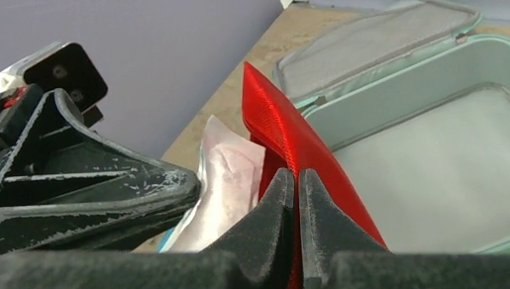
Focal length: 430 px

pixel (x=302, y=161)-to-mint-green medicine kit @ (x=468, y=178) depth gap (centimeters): 27.2
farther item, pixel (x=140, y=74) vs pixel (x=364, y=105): pixel (x=140, y=74)
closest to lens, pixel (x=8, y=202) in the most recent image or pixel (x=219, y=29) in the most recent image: pixel (x=8, y=202) in the most recent image
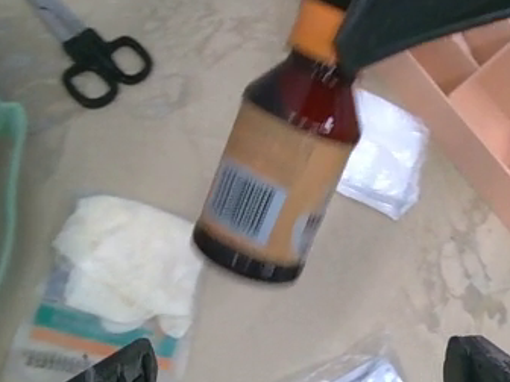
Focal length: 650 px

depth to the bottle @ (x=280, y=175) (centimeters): 22.4
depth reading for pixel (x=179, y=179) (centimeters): 44.9
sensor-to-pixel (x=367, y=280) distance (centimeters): 47.3
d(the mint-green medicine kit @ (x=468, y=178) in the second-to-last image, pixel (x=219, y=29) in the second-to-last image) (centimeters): 46.9
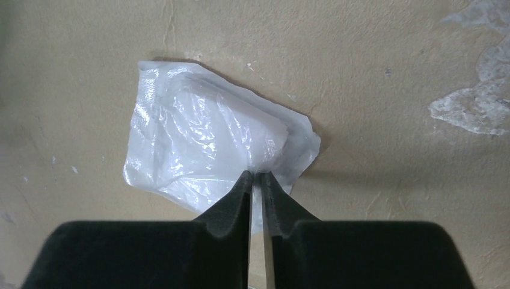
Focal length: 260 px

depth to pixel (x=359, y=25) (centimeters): 11.5
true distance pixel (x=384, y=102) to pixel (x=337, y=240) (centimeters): 10.9
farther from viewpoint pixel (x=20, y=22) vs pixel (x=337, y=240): pixel (x=20, y=22)
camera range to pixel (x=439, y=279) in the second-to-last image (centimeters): 49.8
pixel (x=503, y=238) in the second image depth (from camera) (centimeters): 53.7
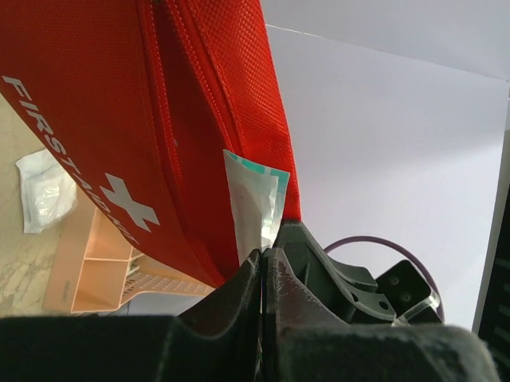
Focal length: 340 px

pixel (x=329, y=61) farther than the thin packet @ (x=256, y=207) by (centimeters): 77.9
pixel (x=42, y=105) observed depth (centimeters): 16.1
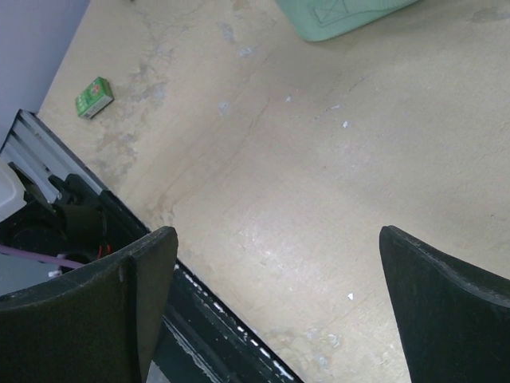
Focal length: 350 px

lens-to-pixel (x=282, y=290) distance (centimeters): 35.2
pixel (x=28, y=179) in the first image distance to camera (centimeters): 18.6
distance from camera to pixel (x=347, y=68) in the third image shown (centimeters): 12.3
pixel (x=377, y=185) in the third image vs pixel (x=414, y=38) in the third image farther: pixel (x=377, y=185) in the third image
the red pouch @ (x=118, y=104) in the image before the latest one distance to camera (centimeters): 13.1
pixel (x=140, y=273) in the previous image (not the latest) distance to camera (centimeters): 82.4
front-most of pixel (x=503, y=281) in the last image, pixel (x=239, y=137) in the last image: pixel (x=503, y=281) in the last image
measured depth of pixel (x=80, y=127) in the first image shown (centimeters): 21.4
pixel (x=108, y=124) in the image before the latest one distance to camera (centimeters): 14.2
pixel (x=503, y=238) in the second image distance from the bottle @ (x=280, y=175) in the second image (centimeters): 37.7
